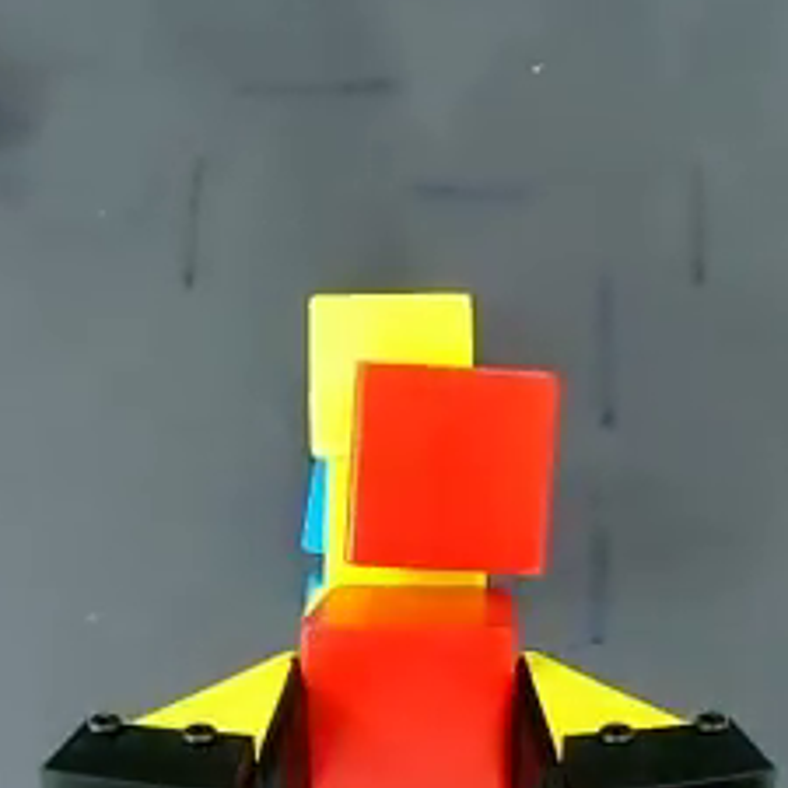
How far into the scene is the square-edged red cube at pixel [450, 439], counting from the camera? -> 10.6 centimeters
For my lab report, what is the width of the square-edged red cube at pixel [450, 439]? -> 2.9 centimeters
